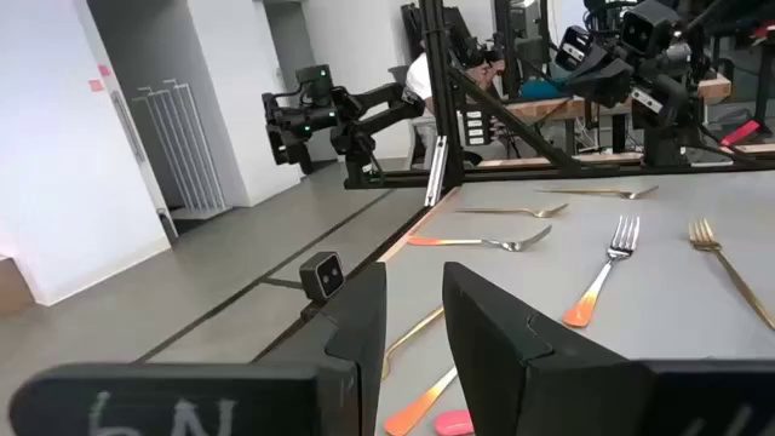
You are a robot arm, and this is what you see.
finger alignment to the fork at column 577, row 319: Right: 15 centimeters / down: 14 centimeters.
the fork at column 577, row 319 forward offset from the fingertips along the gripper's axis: 19 centimeters.
